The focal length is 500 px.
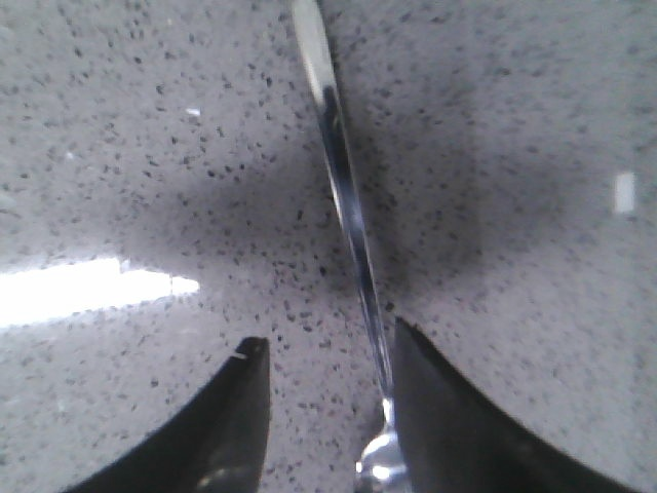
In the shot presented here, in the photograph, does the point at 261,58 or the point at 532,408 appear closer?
the point at 261,58

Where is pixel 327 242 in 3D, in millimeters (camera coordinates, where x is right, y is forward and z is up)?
(1, 171, -3)

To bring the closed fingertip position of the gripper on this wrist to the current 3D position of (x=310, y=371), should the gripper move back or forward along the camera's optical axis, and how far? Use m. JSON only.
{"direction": "forward", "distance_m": 0.062}

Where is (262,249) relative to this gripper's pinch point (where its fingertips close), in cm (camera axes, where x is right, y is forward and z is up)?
(-2.4, 5.1, 2.7)

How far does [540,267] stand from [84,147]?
15.9cm

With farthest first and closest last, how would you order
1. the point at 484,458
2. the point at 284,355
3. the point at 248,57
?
the point at 284,355
the point at 248,57
the point at 484,458

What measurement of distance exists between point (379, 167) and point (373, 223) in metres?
0.019

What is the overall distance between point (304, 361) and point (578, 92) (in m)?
0.132

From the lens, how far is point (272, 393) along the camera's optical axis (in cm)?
17.8

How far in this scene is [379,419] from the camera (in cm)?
18.7

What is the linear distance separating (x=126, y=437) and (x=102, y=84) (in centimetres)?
11.5

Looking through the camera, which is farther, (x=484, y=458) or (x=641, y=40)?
(x=641, y=40)

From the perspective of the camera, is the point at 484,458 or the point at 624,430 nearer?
the point at 484,458

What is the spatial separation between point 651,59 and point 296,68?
0.408 feet

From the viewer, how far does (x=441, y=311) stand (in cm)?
18.2

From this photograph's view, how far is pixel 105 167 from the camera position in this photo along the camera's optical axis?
0.155 meters

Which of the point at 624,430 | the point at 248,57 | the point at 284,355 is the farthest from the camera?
the point at 624,430

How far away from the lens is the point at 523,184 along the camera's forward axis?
0.178 m

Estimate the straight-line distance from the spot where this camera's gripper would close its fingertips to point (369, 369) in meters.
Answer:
0.069

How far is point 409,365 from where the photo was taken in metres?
0.098

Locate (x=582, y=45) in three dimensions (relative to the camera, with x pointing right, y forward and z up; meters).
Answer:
(0.087, 0.172, 0.064)

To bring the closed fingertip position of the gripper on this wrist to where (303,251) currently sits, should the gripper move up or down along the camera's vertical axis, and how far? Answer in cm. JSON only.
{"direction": "up", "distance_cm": 2.6}

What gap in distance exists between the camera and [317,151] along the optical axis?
0.164m

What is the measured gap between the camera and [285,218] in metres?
0.167

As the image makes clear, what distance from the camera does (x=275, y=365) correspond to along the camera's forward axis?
176 mm

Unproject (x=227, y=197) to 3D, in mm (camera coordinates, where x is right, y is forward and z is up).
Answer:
(-32, 163, 12)

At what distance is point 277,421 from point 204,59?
124 mm
